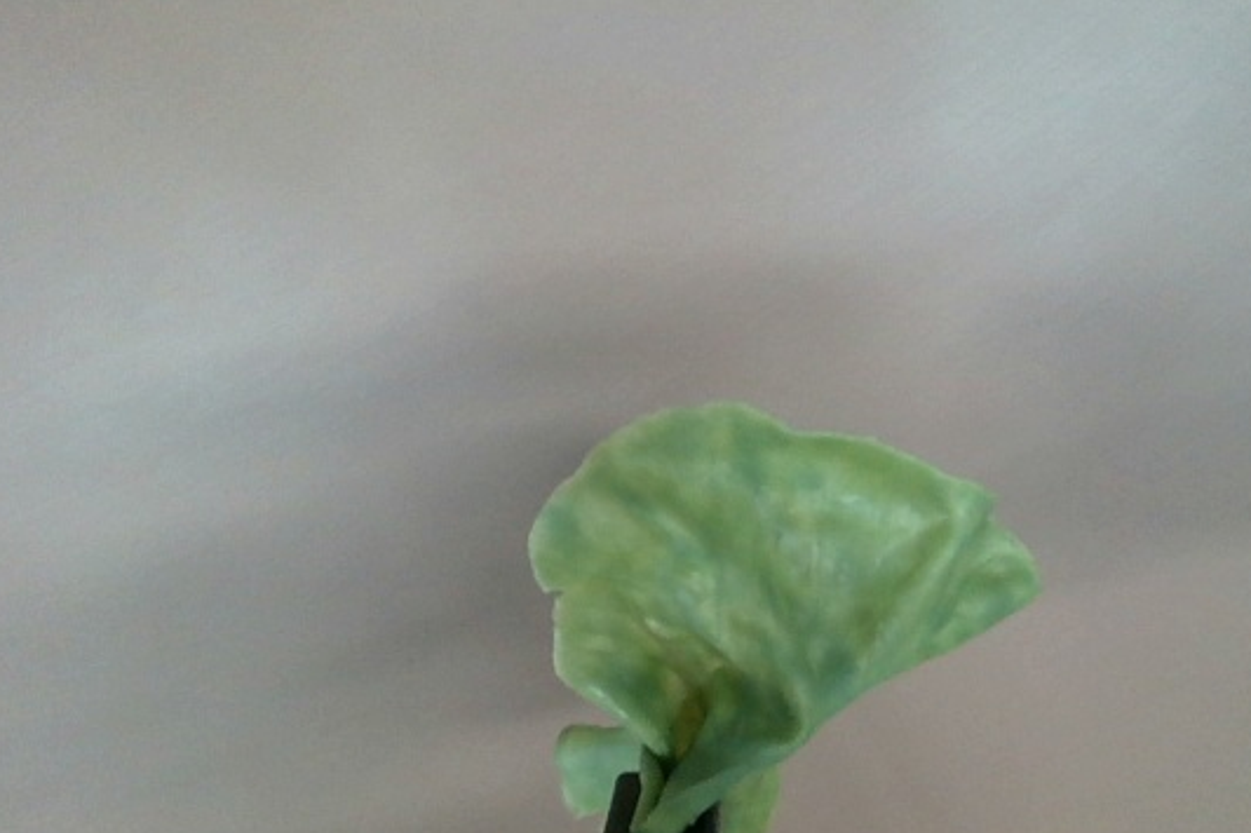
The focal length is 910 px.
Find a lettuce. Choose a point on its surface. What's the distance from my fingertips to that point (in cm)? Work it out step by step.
Where the fingertips would meet: pixel (668, 817), depth: about 16.4 cm
Lettuce: pixel (747, 571), depth: about 14.8 cm
Forward = object depth - fingertip depth = 14.8 - 16.4 = -1.6 cm
Right of the fingertips: about 1.4 cm
Down from the fingertips: about -4.6 cm
Straight-line distance = sqrt(forward^2 + right^2 + down^2) = sqrt((-1.6)^2 + 1.4^2 + (-4.6)^2) = 5.1 cm
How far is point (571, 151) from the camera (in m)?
0.26
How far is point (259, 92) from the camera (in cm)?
26.0
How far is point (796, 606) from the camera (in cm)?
14.8
